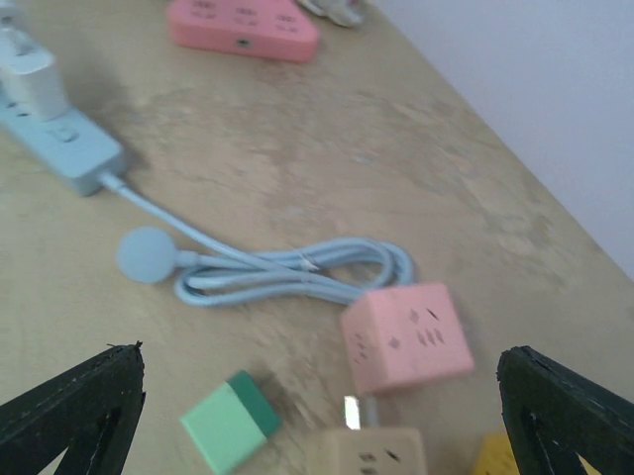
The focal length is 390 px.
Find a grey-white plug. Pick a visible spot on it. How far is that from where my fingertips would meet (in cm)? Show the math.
Where the fingertips would meet: pixel (319, 370), depth ~ 9.6 cm
Grey-white plug: pixel (149, 254), depth ~ 24.4 cm
Forward = object depth - fingertip depth = 24.4 - 9.6 = 14.8 cm
Right of the fingertips ~ -10.7 cm
Down from the fingertips ~ -2.1 cm
Total distance = sqrt(forward**2 + right**2 + down**2) = sqrt(14.8**2 + (-10.7)**2 + (-2.1)**2) = 18.4 cm
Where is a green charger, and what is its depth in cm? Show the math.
Location: (234, 421)
Opposite edges: (210, 395), (253, 452)
Apparent size = sqrt((253 - 210)**2 + (452 - 395)**2) = 71 px
Real size ~ 3.9 cm
Distance = focal length * real size / apparent size = 390 * 3.9 / 71 = 21.4 cm
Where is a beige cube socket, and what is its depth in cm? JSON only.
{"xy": [383, 450], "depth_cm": 20.3}
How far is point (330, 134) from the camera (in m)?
0.388
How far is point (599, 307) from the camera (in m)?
0.369
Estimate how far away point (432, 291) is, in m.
0.257
